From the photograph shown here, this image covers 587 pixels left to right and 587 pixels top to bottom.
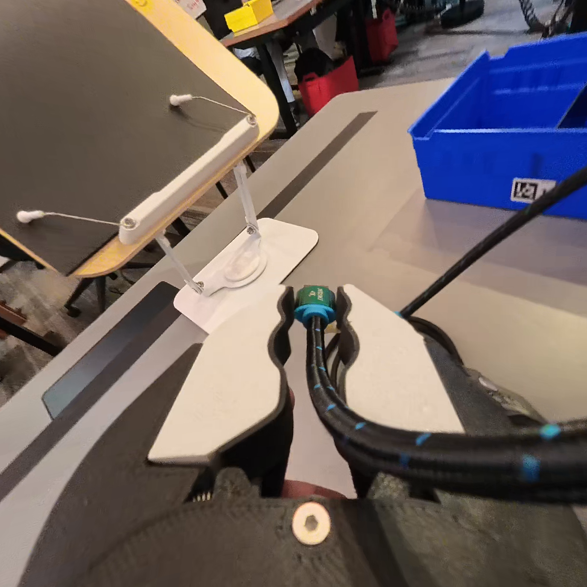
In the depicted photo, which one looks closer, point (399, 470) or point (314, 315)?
point (399, 470)

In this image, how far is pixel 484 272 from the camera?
1.067 feet

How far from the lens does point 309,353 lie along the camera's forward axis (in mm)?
101

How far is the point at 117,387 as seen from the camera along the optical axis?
0.436 meters

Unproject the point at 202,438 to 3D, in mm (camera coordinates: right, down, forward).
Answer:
(-20, 32, 65)

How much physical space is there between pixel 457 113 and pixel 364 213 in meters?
0.183

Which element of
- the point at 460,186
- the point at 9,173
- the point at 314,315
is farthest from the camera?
the point at 460,186

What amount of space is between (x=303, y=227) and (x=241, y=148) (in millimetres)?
162

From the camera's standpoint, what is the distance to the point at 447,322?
0.305m

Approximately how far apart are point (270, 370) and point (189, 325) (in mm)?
411

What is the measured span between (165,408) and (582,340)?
0.330 m

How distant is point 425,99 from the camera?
0.650m

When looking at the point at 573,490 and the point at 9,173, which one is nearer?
the point at 573,490

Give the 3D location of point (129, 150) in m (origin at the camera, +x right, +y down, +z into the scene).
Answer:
(-0.173, -0.149, 0.349)

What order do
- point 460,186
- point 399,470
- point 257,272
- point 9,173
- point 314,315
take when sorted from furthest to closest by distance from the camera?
1. point 257,272
2. point 460,186
3. point 9,173
4. point 314,315
5. point 399,470

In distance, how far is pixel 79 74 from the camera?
0.366 metres

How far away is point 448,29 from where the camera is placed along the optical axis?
296.5 cm

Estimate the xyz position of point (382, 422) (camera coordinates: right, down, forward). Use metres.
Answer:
(0.021, 0.030, 0.066)

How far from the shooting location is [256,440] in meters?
0.065

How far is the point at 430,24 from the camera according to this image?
325.5cm

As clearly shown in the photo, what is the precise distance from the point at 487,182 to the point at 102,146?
0.432 meters

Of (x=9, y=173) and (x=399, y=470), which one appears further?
(x=9, y=173)

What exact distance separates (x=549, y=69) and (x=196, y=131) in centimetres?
46.3
